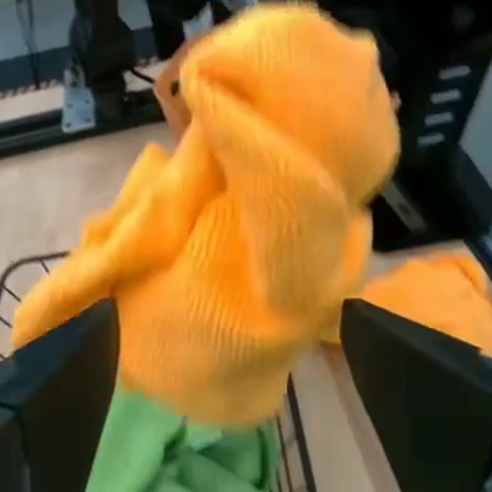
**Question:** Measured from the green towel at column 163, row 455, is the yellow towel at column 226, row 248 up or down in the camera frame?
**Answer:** up

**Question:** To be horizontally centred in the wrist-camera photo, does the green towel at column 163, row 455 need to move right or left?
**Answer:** right

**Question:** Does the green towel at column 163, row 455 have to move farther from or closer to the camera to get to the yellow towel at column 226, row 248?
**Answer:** closer

